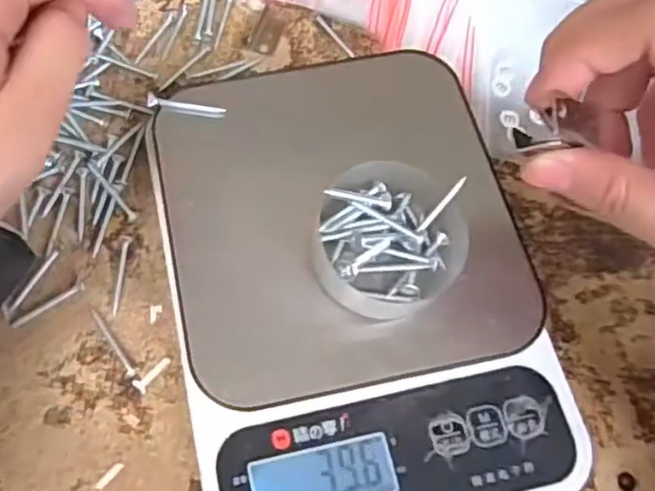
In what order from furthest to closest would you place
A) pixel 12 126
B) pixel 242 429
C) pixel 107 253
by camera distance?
1. pixel 107 253
2. pixel 242 429
3. pixel 12 126

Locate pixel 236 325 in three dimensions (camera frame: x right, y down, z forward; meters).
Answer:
(-0.036, 0.030, 0.253)

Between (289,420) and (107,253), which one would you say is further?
(107,253)

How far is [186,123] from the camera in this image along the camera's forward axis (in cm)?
27.4

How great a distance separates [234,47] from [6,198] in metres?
0.18

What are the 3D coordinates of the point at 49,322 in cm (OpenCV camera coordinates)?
(-12.0, 3.3, 27.4)

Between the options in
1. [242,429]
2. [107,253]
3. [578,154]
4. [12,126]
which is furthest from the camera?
[107,253]

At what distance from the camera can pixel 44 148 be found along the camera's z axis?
189mm

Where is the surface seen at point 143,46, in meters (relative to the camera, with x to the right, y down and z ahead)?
(-0.097, -0.104, 0.322)

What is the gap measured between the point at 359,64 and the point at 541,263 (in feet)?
0.40

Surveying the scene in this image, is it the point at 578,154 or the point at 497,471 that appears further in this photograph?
the point at 497,471

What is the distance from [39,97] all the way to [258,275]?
0.11 metres

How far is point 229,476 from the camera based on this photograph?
0.25 metres

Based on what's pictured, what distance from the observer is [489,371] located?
0.27 meters

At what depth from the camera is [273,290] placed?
10.27 inches

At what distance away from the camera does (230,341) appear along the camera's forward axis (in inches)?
9.86

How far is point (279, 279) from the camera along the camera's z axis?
10.34 inches

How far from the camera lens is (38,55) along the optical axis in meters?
0.18

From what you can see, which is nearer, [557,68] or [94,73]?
[557,68]

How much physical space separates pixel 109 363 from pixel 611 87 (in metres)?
0.21

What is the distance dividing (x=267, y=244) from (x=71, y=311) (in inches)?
3.60

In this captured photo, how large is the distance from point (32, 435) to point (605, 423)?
0.765 ft

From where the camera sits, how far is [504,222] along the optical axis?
0.28m
